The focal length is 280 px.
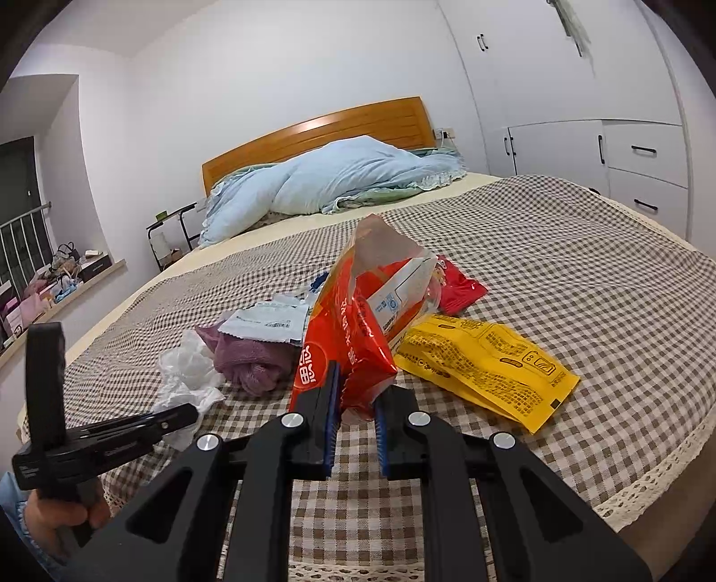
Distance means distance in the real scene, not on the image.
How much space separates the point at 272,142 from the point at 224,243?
937 millimetres

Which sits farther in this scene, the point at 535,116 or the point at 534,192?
the point at 535,116

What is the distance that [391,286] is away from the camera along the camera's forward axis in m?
0.109

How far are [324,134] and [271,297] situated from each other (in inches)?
66.99

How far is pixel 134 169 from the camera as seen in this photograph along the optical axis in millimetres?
1574

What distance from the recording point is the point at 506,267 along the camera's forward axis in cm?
33.5

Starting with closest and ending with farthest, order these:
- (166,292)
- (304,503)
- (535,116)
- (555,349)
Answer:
(304,503)
(555,349)
(166,292)
(535,116)

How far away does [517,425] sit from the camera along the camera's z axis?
14.4cm

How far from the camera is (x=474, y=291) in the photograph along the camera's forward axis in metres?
0.294

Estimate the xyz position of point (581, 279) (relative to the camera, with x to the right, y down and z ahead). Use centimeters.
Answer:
(27.2, -2.1, 24.9)

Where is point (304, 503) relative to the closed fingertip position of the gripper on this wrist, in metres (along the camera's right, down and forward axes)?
(-0.033, 0.091, 0.004)

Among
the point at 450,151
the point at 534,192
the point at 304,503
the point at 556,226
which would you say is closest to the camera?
the point at 304,503

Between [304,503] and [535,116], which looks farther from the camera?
[535,116]

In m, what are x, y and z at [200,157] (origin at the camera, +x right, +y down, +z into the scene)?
(-1.268, -1.135, 1.775)

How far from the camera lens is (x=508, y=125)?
51.64 inches

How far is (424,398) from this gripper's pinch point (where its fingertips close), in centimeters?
8.8

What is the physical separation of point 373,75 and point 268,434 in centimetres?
223.0

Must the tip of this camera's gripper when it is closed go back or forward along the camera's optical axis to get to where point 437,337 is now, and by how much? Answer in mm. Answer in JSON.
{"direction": "forward", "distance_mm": 87}

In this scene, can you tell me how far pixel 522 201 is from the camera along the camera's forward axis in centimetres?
53.9

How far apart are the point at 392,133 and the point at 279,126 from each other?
0.834m

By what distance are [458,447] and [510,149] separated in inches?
76.49

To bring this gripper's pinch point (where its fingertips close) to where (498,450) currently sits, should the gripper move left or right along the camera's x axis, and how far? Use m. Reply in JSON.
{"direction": "right", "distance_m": 0.038}

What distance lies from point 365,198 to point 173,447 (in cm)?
100.9

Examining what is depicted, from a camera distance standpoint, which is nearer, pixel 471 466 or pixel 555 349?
pixel 471 466

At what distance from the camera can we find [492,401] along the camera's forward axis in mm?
147

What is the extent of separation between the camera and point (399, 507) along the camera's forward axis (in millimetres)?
121

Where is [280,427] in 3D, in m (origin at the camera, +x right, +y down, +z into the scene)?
(-0.022, 0.038, 0.071)
